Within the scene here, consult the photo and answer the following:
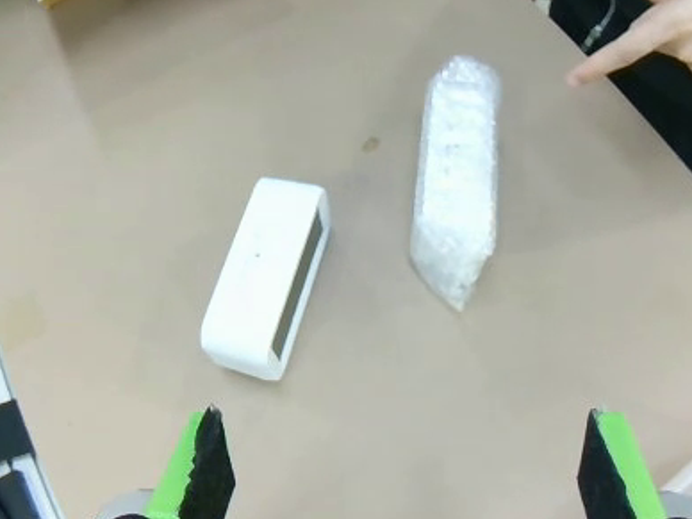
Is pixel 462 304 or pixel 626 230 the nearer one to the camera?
pixel 462 304

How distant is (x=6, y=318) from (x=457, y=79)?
41.5 cm

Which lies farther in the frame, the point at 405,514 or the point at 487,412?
the point at 487,412

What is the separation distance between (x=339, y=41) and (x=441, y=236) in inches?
10.50

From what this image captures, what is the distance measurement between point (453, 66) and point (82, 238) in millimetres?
336

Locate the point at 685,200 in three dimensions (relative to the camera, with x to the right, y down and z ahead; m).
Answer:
(0.301, -0.051, 0.520)

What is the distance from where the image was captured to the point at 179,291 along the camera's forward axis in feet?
1.636

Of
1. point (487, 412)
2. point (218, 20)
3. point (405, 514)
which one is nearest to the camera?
point (405, 514)

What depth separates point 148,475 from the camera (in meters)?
0.441

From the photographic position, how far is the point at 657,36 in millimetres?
363

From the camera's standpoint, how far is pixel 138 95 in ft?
1.904

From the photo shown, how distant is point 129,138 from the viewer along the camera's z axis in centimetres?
56.1

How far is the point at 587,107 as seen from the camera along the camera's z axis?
562 millimetres

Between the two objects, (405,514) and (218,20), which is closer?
(405,514)

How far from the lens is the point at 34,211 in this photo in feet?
1.749

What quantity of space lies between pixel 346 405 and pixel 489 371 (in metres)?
0.108

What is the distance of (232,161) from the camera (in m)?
0.547

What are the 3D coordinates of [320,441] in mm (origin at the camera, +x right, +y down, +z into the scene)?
(-19, 130, 450)

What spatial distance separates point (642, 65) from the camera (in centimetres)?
59.1

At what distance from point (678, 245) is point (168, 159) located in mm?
448

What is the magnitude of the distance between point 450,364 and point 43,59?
50.6 centimetres

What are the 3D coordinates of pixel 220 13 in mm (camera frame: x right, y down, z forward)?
(-130, -250, 621)

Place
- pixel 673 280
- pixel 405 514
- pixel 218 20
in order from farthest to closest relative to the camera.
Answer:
pixel 218 20
pixel 673 280
pixel 405 514
